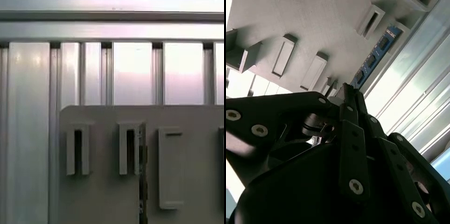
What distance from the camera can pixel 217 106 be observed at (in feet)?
0.911

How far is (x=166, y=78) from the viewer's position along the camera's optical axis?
28.6 cm

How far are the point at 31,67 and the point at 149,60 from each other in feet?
0.299

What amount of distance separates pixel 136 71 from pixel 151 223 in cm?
11.5

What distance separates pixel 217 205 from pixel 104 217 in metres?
0.084

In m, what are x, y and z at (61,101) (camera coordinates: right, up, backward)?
(-0.039, 0.008, -0.283)

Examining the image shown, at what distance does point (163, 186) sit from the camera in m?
0.261

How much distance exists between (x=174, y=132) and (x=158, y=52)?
0.067 m

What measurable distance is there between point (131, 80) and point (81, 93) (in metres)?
0.039

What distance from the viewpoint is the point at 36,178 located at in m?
0.278

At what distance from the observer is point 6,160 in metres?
0.280

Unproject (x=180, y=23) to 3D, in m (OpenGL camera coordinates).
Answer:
(0.053, 0.068, -0.289)

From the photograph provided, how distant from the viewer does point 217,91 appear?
0.285m

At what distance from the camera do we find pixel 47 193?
0.909 feet

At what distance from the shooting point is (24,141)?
28.1cm

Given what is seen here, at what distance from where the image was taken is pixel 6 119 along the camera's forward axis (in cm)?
28.2

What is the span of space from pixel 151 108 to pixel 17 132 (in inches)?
4.06

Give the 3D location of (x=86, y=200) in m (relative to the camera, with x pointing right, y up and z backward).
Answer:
(-0.019, -0.065, -0.273)
